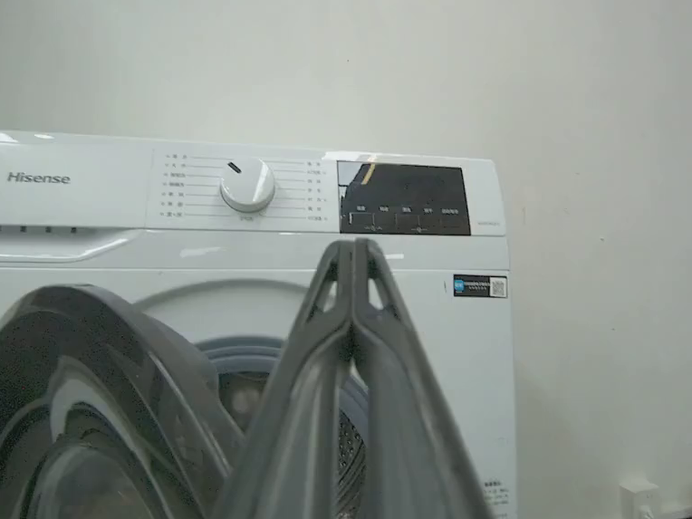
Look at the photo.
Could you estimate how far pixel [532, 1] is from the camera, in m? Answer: 1.107 m
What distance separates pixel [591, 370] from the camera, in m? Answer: 1.113 m
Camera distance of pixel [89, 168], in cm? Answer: 45.2 cm
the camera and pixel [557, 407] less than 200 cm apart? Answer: yes
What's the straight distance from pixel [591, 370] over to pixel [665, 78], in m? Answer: 0.844 m
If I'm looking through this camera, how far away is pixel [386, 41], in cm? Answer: 105.4 cm
